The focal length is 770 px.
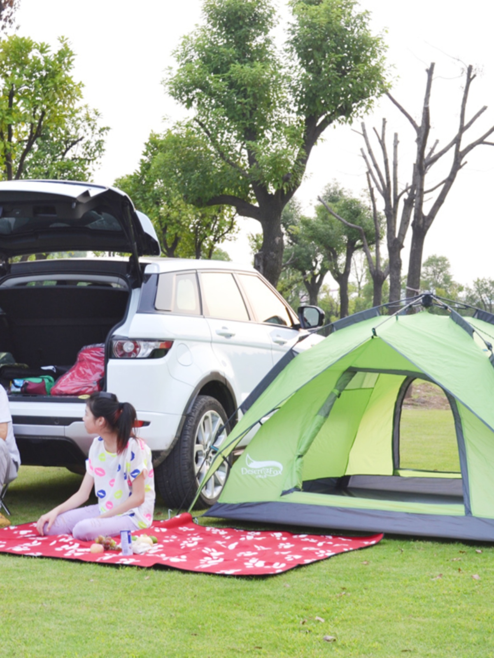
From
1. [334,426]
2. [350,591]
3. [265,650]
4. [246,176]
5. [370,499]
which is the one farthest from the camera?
[246,176]

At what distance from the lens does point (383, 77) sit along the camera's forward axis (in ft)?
72.3

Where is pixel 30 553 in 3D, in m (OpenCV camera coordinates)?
(-1.28, 1.33, 4.57)

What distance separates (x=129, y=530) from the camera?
189 inches

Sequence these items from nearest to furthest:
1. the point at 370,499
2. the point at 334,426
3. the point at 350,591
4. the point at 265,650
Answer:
the point at 265,650, the point at 350,591, the point at 370,499, the point at 334,426

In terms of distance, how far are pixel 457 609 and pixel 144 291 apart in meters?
3.21

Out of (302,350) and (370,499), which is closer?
(370,499)

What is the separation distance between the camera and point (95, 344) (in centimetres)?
617

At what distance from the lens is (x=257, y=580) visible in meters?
4.02

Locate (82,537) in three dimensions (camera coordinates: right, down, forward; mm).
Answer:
(-1053, 1334, 4934)

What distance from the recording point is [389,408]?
7230 mm

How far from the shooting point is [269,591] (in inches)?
150

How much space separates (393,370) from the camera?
5930mm

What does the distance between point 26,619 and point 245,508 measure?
235 cm

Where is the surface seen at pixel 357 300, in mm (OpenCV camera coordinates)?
(10933, -2860, 76125)

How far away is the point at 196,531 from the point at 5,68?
421 inches

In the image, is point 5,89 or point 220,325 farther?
point 5,89

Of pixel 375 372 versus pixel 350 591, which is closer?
pixel 350 591

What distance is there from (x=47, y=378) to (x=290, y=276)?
5068cm

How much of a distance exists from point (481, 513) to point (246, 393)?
7.65 ft

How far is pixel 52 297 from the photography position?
6.56 meters

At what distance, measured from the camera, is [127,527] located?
4.93 meters

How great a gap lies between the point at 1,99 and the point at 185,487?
9567mm
